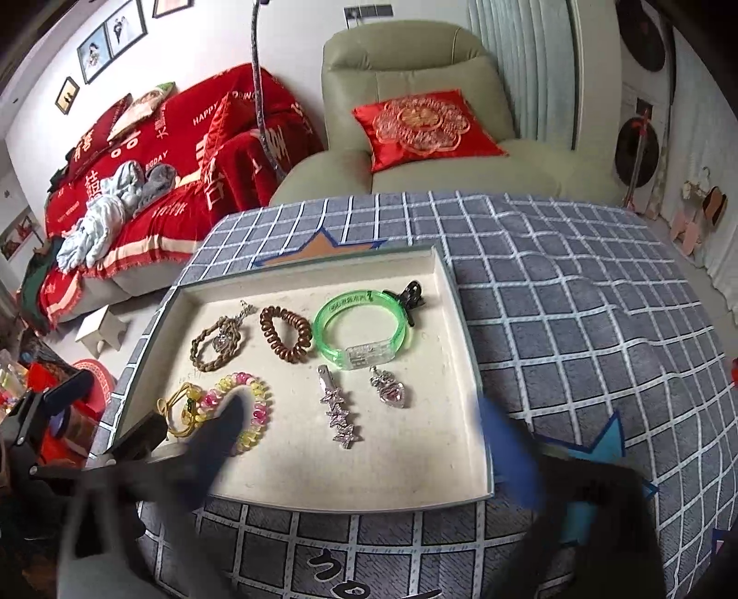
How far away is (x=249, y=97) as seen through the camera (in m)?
1.00

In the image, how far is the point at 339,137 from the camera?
37.39 inches

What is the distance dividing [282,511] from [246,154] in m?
0.88

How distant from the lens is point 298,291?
0.29 meters

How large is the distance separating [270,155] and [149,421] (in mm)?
856

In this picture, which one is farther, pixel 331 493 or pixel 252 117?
pixel 252 117

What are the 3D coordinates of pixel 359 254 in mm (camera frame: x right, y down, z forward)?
(-2, -56, 261)

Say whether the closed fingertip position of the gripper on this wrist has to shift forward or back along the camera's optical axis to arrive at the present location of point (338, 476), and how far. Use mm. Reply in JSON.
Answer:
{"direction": "forward", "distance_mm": 35}

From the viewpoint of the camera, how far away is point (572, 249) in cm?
26.5

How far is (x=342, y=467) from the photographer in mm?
168

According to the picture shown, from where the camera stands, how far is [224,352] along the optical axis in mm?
244

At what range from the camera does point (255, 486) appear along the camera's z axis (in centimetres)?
16.3

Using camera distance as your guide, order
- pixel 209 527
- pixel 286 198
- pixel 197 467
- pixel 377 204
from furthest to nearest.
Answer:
pixel 286 198 > pixel 377 204 > pixel 209 527 > pixel 197 467

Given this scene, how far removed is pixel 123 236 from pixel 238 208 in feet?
2.21

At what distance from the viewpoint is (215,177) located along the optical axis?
2.361 ft

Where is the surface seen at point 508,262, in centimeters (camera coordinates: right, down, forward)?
(15.6, -5.5, 26.8)

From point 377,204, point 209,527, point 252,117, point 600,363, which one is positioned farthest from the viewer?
point 252,117

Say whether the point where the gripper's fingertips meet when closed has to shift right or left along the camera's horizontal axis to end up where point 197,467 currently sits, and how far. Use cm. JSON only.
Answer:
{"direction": "left", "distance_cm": 5.0}

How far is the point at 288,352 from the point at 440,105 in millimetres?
954

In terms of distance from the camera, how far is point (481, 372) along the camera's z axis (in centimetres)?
19.8

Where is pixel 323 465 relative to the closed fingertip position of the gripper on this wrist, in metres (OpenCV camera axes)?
(-0.027, 0.065, 0.041)

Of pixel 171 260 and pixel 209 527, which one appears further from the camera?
pixel 171 260

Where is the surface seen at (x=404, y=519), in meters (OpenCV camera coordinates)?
(0.026, 0.126, 0.140)

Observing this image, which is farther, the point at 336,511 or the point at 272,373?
the point at 272,373

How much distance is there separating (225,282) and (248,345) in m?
0.08

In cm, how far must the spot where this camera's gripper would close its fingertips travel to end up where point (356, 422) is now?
7.0

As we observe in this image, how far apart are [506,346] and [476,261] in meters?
0.11
